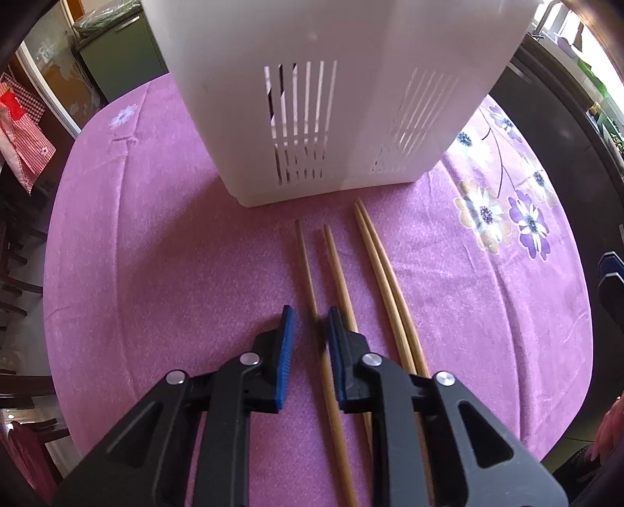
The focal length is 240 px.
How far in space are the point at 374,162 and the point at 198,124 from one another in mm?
92

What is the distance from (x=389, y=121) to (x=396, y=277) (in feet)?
0.288

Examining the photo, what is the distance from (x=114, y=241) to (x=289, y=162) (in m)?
0.147

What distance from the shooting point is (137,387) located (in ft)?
0.361

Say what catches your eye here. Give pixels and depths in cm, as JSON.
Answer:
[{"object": "white slotted utensil holder", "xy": [312, 98], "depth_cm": 7.3}]

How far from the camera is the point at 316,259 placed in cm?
13.9

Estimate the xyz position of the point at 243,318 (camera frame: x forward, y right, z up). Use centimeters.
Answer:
(12.8, -3.7, -3.5)

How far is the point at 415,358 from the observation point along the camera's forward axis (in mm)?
120

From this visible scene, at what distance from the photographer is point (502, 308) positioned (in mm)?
132

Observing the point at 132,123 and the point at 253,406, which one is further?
the point at 132,123

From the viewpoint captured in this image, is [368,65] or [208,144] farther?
[208,144]

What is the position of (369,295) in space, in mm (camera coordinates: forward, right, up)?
(134, 35, -23)

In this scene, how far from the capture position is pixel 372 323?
12.9cm

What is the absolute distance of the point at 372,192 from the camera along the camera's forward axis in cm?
15.4

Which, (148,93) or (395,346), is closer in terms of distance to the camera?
(395,346)

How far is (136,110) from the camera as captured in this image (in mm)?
185

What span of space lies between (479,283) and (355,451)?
13.8 centimetres

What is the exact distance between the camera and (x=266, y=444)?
10.6cm
